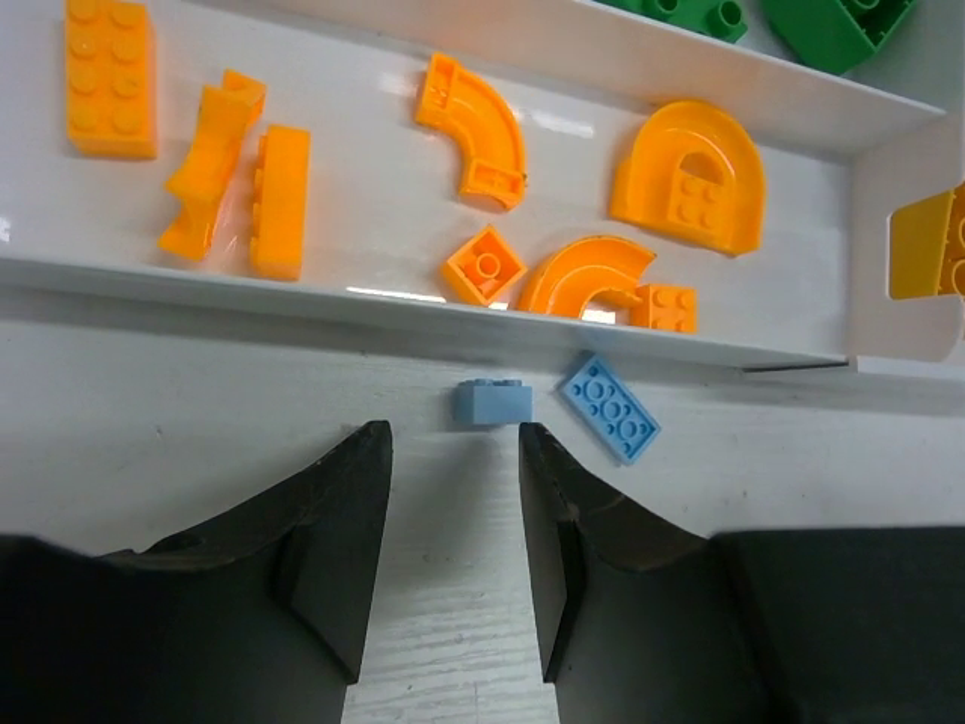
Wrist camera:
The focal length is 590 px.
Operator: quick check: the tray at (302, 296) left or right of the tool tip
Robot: Left.
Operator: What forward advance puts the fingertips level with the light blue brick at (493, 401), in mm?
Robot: About 7 millimeters.
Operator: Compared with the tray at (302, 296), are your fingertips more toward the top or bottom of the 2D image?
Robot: Bottom.
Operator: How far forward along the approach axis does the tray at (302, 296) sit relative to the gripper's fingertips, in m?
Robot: About 0.006 meters.
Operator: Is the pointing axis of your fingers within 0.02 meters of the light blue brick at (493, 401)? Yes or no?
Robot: Yes.
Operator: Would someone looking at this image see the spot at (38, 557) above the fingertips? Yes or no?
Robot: No.
